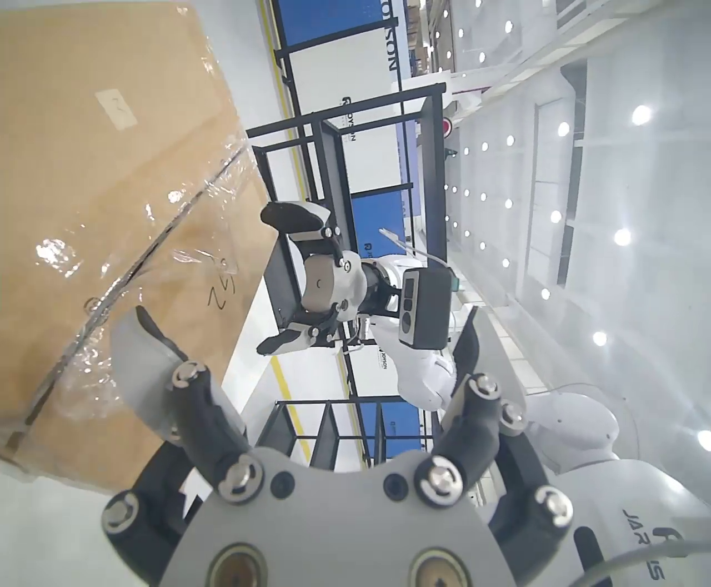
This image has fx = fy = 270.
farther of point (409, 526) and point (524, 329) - Point (524, 329).
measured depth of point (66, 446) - 4.0 inches.
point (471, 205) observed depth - 217.7 inches.
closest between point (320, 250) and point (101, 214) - Point (101, 214).
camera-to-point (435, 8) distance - 146.8 inches.
